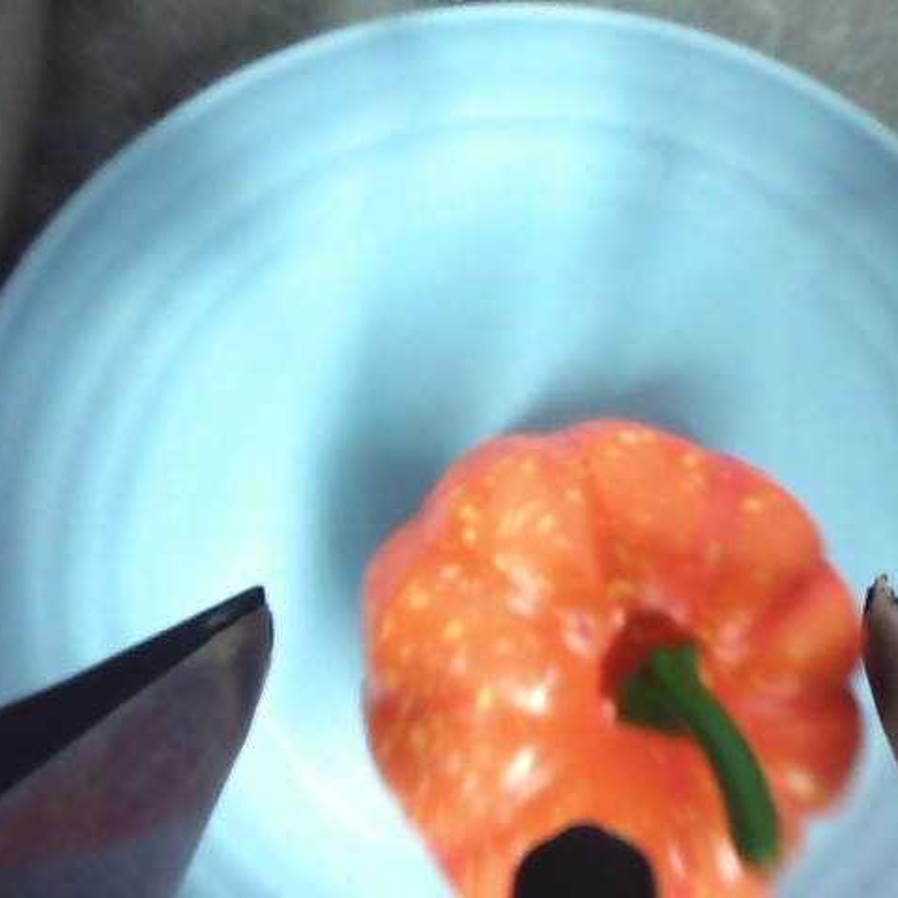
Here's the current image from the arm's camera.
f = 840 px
Forward distance along the approach axis, fingertips to the plate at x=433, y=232? Give it in centimetres. Return JSON. -> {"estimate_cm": 5.4}
How far do I need to slide sideways to line up with the plate? Give it in centimetres. Return JSON. Count right as positive. -> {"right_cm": -2.7}
